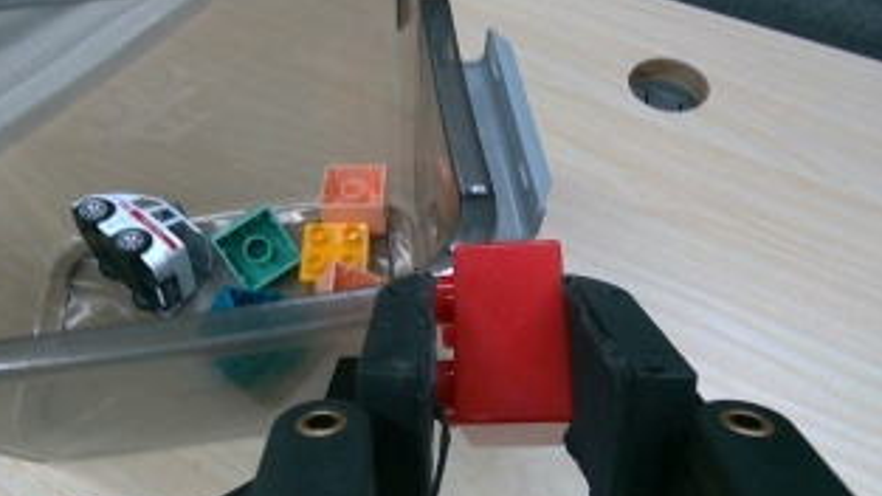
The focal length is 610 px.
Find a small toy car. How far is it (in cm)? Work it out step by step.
Position in the image: (147, 243)
Opposite edges: (96, 194), (193, 292)
Span in pixels = √((193 - 96)² + (292 - 194)²) = 138 px
Physical span ≈ 6.4 cm
Depth = focal length × physical span / span in pixels = 610 × 6.4 / 138 = 28.3 cm
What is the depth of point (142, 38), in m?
0.25
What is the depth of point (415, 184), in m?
0.31
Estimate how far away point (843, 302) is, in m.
0.30
